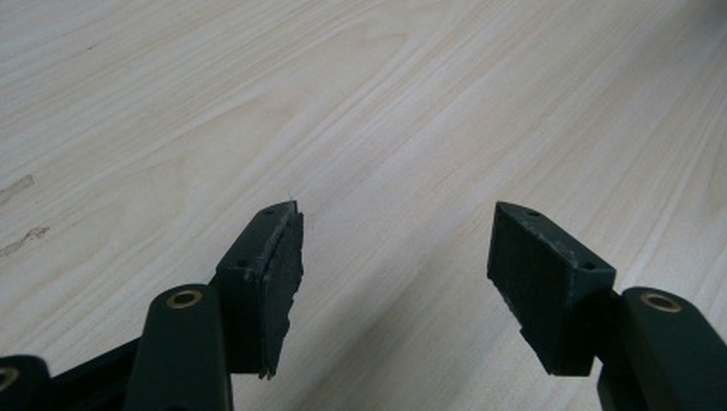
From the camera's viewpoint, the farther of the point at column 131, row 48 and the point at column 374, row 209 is the point at column 131, row 48.
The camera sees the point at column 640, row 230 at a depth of 157 millimetres.
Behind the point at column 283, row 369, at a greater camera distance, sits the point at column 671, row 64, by 73 millimetres.
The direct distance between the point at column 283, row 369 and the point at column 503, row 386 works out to 77 millimetres.
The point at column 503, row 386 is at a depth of 129 millimetres.
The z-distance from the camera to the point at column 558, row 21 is 215 millimetres.
